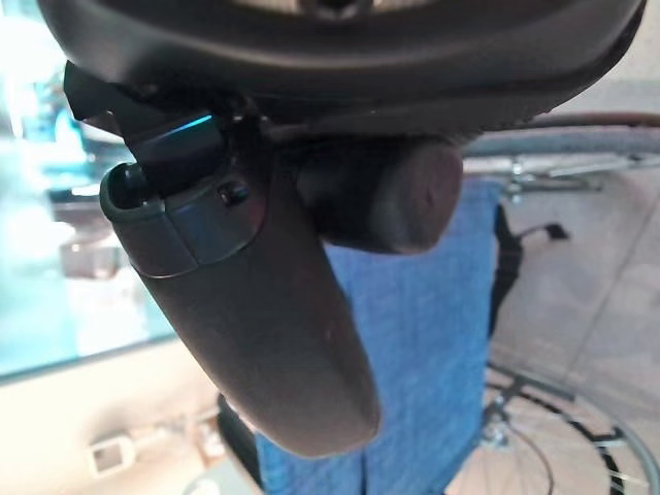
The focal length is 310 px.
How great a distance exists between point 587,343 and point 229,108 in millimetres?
815

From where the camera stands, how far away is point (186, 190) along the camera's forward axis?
0.162 feet

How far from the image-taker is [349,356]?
66 mm

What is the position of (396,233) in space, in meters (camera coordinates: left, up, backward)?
(-0.015, 0.005, -0.069)

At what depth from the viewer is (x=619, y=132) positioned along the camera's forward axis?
0.853 ft

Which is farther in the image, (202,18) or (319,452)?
(319,452)

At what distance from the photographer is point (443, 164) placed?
0.072m

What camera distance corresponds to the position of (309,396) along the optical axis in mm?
65

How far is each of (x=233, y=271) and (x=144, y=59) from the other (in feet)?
0.101

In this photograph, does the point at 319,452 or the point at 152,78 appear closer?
the point at 152,78

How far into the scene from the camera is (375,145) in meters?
0.068

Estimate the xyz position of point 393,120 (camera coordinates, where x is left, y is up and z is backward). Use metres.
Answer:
(-0.011, 0.023, -0.052)

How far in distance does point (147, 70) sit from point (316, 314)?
0.045m

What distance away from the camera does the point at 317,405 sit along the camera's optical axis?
67mm

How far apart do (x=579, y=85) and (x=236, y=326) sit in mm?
69

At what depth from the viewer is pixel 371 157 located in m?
0.068

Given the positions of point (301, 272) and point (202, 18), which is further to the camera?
point (301, 272)

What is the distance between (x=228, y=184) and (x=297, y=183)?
0.028 meters

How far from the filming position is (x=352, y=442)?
74mm

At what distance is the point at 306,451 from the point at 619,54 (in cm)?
9.4

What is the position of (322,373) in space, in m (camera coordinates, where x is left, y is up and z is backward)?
(0.001, -0.023, -0.063)
